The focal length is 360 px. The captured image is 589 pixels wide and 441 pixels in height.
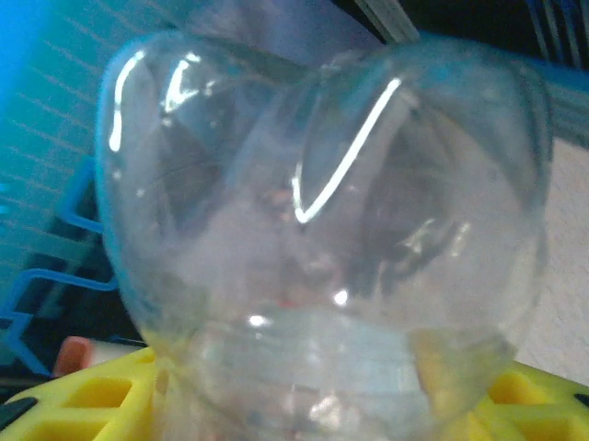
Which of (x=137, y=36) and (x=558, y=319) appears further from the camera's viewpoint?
(x=137, y=36)

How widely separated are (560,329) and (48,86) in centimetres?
62.7

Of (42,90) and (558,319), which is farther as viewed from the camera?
(42,90)

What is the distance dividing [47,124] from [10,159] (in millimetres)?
71

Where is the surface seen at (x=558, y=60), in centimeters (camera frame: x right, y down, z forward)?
(28.8, -18.1, 39.2)

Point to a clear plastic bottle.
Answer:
(322, 231)

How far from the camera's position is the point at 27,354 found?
66.8 cm

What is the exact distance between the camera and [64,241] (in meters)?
0.576

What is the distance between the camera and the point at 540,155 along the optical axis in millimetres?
378

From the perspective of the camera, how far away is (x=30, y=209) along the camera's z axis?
527 millimetres

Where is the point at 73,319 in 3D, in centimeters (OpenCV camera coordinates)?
(-41.6, 17.8, 66.6)

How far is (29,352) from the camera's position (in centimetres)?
66.7

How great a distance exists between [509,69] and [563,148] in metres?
0.124

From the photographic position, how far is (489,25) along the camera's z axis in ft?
1.408

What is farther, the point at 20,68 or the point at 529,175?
the point at 20,68

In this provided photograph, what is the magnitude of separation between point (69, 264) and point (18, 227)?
97 millimetres

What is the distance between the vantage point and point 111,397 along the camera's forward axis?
0.066 meters

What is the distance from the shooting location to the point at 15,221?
20.79 inches
